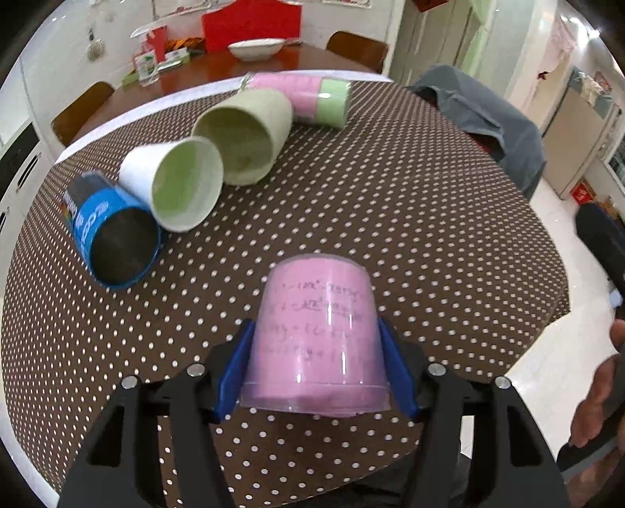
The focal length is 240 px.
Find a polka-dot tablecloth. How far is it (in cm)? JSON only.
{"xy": [391, 219], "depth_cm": 20.6}
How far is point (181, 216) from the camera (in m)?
0.174
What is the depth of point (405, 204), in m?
0.217
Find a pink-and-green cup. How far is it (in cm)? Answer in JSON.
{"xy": [308, 99], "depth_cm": 23.0}
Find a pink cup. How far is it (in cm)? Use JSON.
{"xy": [316, 337], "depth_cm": 8.5}
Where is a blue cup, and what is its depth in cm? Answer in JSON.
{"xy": [113, 238], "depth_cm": 13.0}
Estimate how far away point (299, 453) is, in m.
0.110
